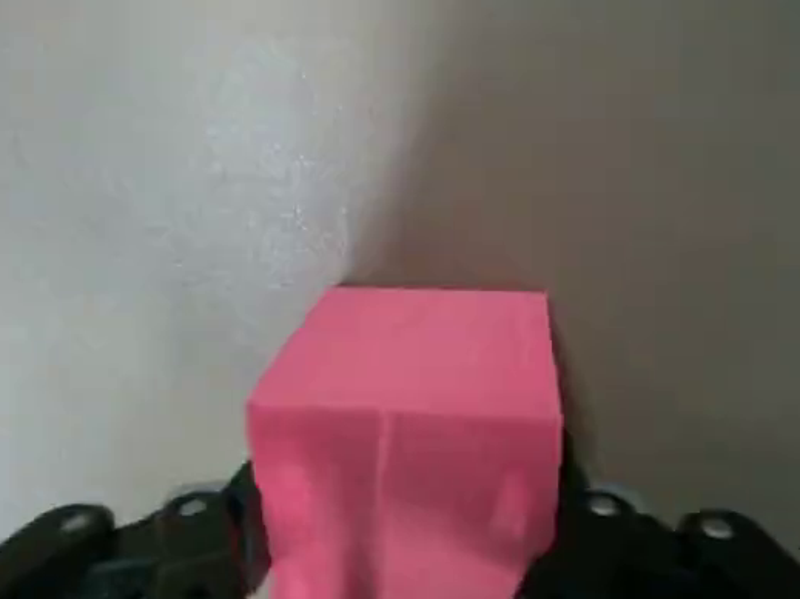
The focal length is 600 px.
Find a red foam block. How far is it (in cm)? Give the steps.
Pixel: (407, 418)
Edge pixels: (252, 449), (560, 449)
Size in the image = 560 - 252 = 308 px
True size ≈ 5.6 cm
Distance = focal length × true size / size in the image = 600 × 5.6 / 308 = 10.9 cm
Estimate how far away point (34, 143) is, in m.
0.166
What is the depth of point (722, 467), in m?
0.169
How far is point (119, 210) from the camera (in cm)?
17.0
